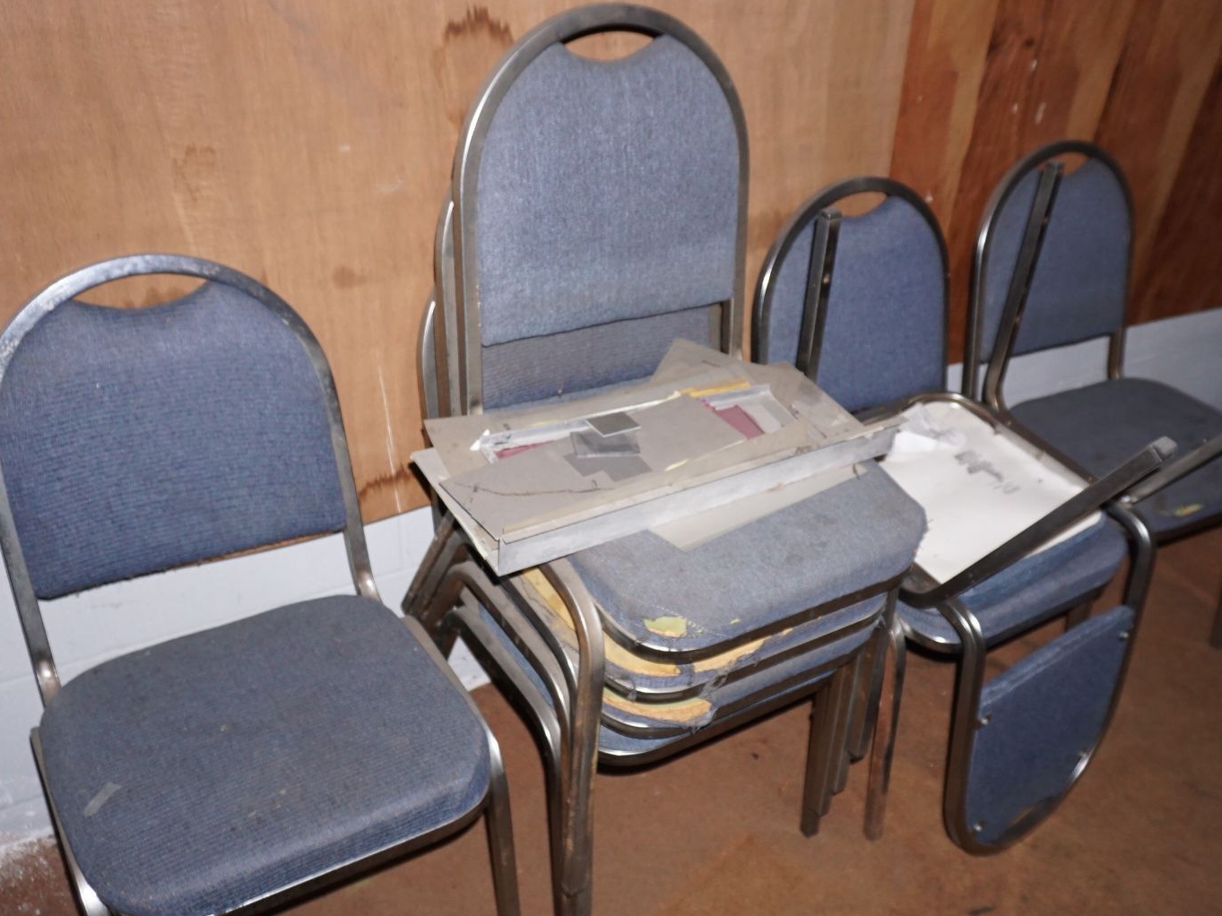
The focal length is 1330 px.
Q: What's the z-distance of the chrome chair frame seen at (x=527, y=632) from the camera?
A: About 1381 millimetres.
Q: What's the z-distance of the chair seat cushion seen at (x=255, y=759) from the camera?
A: About 1268 millimetres.
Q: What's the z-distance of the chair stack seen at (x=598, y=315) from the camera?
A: About 1500 millimetres.
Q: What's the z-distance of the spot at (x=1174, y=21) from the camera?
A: About 1896 millimetres.
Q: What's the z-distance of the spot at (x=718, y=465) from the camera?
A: About 1314 millimetres.
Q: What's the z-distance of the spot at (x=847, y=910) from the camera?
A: About 1656 millimetres.
